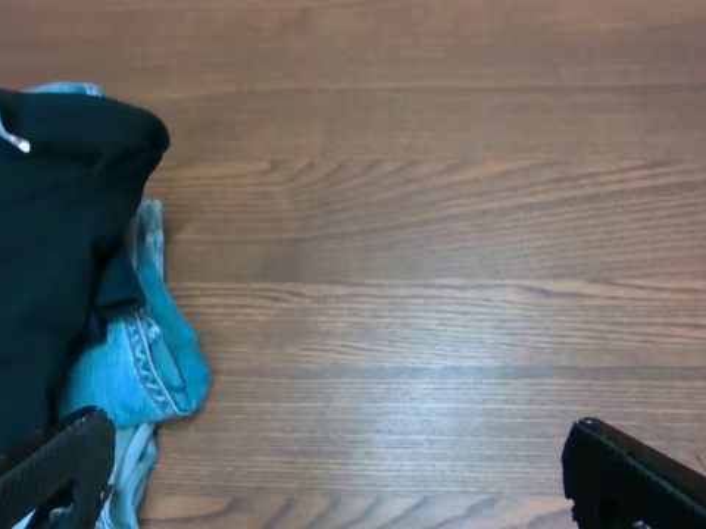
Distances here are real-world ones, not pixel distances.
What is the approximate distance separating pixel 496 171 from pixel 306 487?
0.312 metres

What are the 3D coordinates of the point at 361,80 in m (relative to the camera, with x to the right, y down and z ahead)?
(0.008, -0.188, 0.486)

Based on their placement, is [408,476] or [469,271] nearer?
[408,476]

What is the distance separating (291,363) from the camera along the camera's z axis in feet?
1.201

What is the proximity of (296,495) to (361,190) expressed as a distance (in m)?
0.254

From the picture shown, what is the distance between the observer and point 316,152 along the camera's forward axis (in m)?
0.448

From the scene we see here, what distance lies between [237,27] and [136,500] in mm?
462

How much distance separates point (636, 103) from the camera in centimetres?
47.9

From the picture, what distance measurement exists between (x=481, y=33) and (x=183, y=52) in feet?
1.047

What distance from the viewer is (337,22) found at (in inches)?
20.43

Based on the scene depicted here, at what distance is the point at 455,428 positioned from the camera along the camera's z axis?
13.75 inches

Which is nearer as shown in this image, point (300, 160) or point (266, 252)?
point (266, 252)

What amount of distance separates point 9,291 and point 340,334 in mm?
219

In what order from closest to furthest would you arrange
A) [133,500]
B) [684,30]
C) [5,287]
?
[5,287]
[133,500]
[684,30]

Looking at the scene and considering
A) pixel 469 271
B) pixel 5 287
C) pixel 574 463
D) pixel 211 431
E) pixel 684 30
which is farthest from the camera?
pixel 684 30

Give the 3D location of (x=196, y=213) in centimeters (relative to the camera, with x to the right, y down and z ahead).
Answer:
(-13.8, -4.5, 41.8)

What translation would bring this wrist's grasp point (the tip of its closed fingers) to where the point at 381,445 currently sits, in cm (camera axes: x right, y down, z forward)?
(2.4, 9.7, 24.8)

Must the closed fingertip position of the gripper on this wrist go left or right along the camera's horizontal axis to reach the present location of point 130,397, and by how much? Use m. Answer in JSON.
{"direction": "left", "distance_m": 0.137}

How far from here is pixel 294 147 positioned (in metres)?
0.450

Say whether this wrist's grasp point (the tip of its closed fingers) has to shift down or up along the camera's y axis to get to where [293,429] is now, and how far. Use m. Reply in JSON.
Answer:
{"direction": "down", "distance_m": 0.087}

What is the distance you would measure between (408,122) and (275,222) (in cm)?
16.4

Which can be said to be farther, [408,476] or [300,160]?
[300,160]

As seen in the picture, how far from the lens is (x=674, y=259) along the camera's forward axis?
1.339 feet

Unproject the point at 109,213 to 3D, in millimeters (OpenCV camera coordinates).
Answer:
(-146, -30, 282)

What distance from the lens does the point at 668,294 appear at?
15.54 inches

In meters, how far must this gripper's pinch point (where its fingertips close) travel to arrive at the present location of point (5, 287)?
0.239

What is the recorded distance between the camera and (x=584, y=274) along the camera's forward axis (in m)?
0.402
